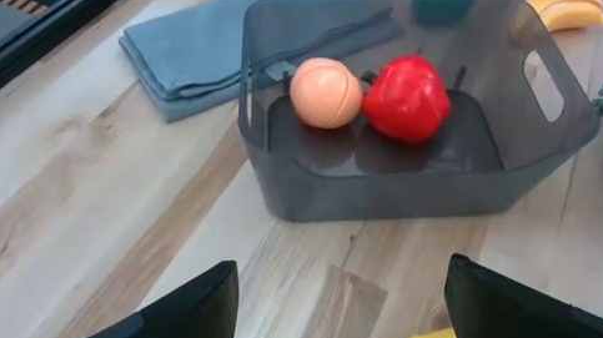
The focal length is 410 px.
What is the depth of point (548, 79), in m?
0.26
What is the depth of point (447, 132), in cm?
31.6
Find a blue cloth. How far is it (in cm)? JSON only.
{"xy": [182, 46], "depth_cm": 35.1}
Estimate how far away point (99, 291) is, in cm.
24.8
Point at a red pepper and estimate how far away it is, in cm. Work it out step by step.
Location: (407, 102)
Endpoints: (387, 64), (424, 140)
Size in pixels = √((424 - 387)² + (140 - 64)²) = 85 px
Physical size ≈ 5.9 cm
Depth = focal length · physical size / size in pixels = 410 · 5.9 / 85 = 28.5 cm
